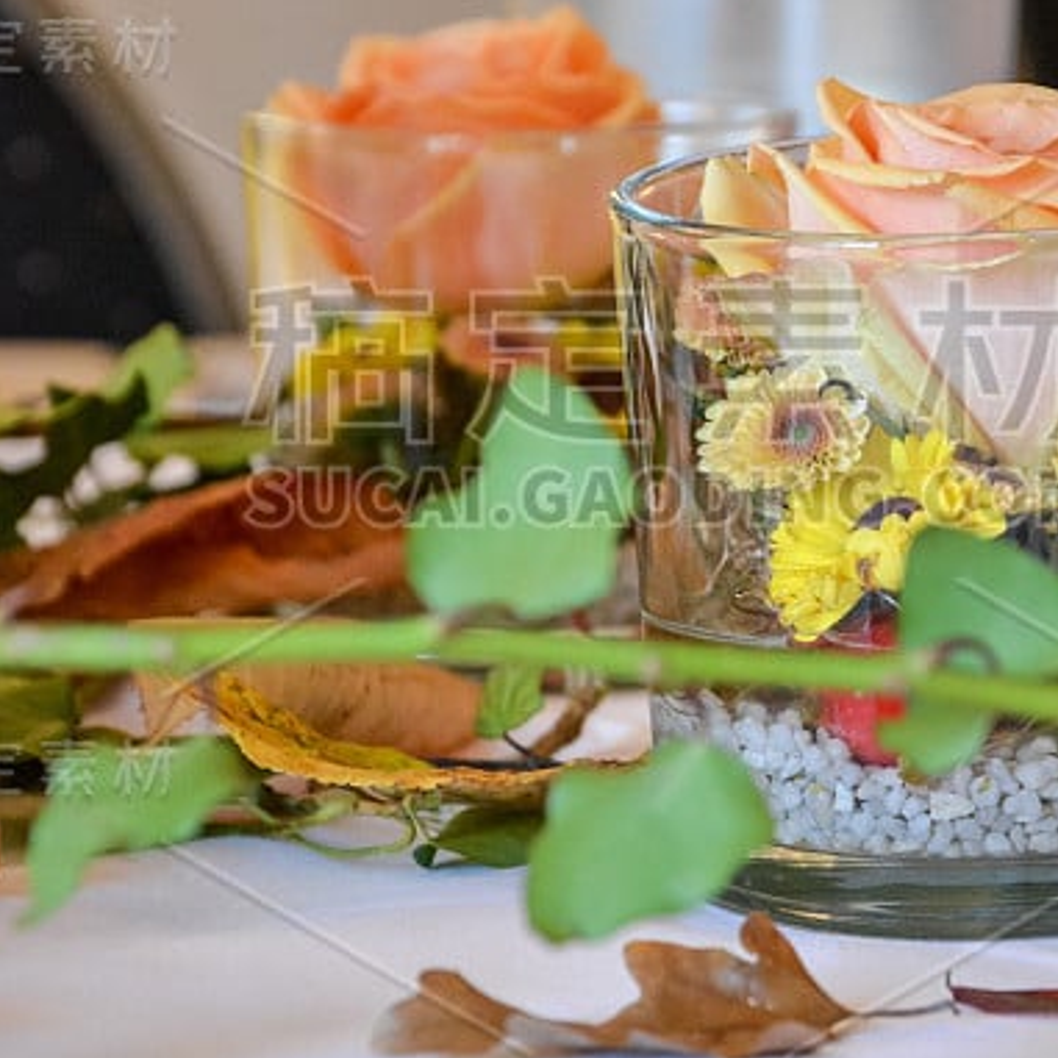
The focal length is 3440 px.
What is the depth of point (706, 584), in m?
0.46
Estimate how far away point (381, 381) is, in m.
0.63
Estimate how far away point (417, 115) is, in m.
0.67
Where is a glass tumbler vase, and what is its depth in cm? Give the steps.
Location: (978, 442)
Opposite edges: (951, 931), (978, 231)
Size in the image = √((978 − 951)² + (931 − 231)²) = 701 px
Physical size ≈ 9.1 cm
Depth = focal length × physical size ÷ size in the image = 3440 × 9.1 ÷ 701 = 44.7 cm
